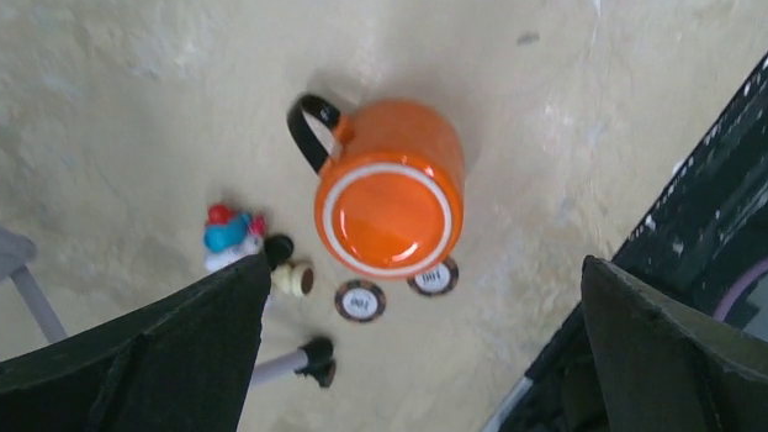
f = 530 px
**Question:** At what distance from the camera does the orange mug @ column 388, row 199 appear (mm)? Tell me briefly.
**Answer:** The depth of the orange mug @ column 388, row 199 is 282 mm.

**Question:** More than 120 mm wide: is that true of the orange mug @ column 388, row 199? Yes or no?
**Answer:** No

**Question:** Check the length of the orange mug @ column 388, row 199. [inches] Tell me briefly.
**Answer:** Taking its longest dimension, the orange mug @ column 388, row 199 measures about 4.3 in.

